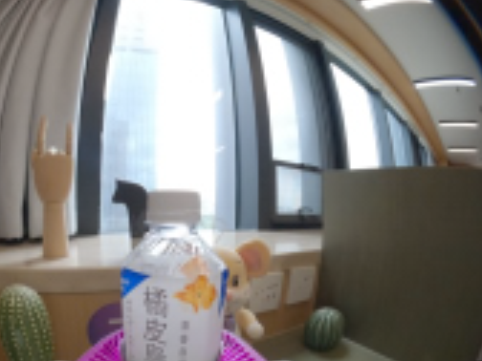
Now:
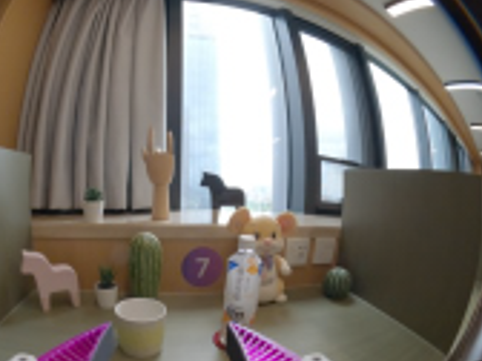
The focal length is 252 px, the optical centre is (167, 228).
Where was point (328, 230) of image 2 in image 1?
[305, 256]
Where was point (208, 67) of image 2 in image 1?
[140, 60]
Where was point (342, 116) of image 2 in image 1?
[298, 117]
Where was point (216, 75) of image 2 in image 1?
[150, 69]
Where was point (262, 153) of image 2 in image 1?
[203, 161]
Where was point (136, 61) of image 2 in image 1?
[50, 47]
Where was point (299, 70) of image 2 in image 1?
[250, 64]
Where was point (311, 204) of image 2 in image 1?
[264, 218]
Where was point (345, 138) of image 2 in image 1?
[300, 144]
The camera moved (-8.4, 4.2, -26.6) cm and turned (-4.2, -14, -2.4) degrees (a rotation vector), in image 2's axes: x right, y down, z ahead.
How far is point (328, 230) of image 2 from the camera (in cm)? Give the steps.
In image 1: (305, 256)
Lens distortion: too large to triangulate
Depth ≈ 70.4 cm
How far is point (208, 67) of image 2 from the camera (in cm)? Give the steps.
In image 1: (140, 60)
Lens distortion: too large to triangulate
Depth ≈ 118.6 cm
